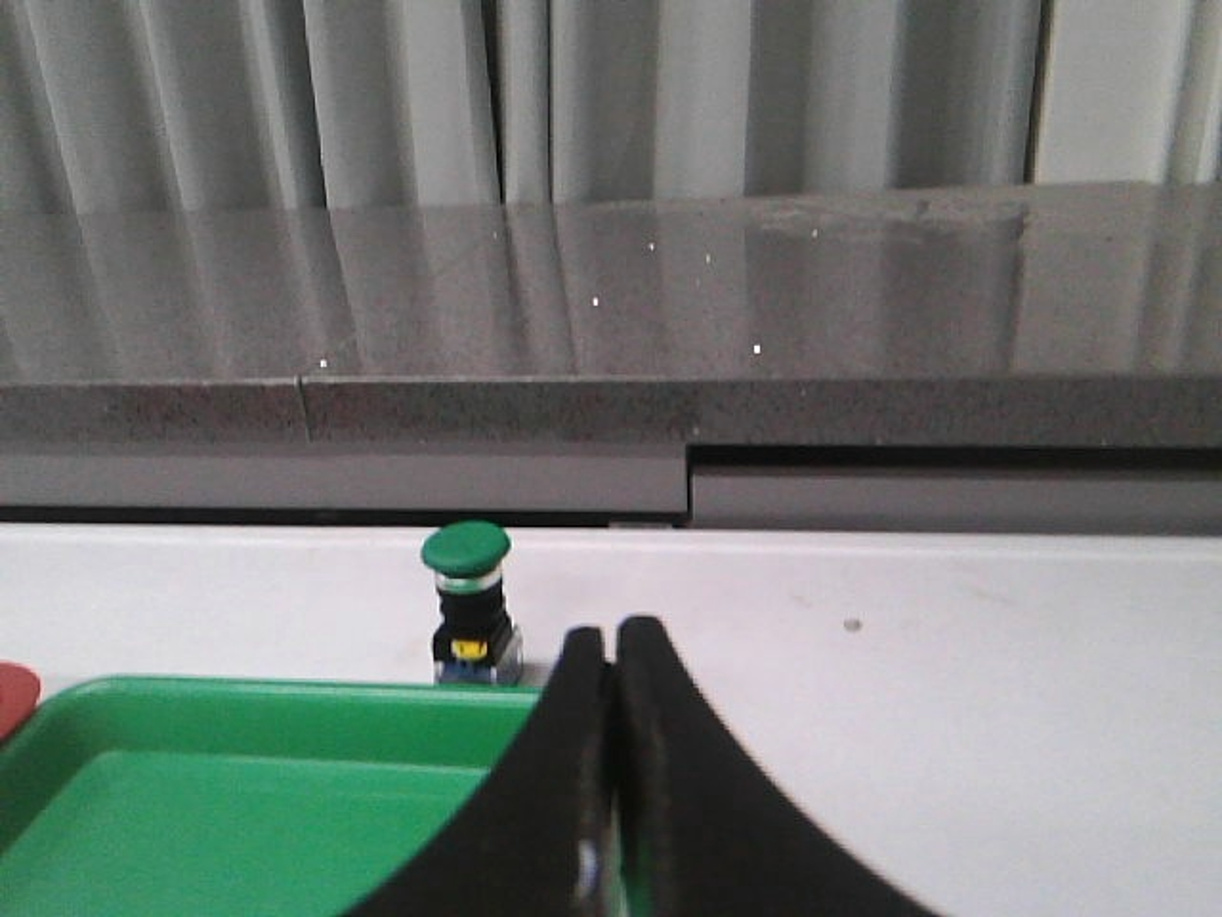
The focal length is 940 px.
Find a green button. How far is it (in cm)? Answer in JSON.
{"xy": [464, 549], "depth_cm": 39.9}
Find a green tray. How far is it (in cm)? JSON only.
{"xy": [159, 797], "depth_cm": 37.9}
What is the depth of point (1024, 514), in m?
0.542
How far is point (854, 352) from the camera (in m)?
0.548
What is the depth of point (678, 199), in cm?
111.1
